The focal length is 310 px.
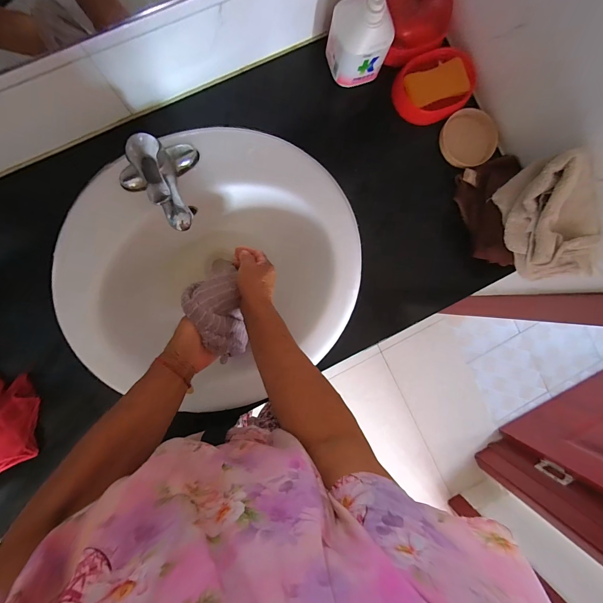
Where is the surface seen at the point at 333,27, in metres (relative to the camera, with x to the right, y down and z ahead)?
(0.048, -0.416, 0.468)

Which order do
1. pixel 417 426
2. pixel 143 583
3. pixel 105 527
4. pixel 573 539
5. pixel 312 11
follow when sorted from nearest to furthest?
pixel 143 583
pixel 105 527
pixel 312 11
pixel 573 539
pixel 417 426

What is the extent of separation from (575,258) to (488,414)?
3.974 feet

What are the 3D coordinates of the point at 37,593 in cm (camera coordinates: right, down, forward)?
(-16.7, 18.5, 19.4)

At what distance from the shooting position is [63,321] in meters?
0.488

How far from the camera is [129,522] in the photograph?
219 millimetres

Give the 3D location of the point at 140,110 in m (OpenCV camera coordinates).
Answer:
(-0.259, -0.308, 0.496)

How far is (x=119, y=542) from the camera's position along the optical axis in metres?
0.205

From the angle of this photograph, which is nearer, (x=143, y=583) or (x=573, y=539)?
(x=143, y=583)

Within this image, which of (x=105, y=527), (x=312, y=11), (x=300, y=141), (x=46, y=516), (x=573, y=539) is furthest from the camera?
(x=573, y=539)

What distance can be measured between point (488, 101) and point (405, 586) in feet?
2.304

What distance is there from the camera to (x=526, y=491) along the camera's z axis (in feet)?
3.839

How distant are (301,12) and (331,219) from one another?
316 millimetres

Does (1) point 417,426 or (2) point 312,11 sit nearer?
(2) point 312,11

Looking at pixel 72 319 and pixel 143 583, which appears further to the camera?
pixel 72 319

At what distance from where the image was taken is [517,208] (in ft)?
1.523

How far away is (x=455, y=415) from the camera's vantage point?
1423 millimetres

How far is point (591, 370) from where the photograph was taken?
1.514m

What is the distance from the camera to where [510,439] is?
1336mm

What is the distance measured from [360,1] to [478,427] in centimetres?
160.0

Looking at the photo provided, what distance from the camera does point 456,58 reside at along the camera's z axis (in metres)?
0.519

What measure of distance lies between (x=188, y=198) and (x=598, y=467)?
4.851 feet

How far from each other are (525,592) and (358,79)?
644 mm
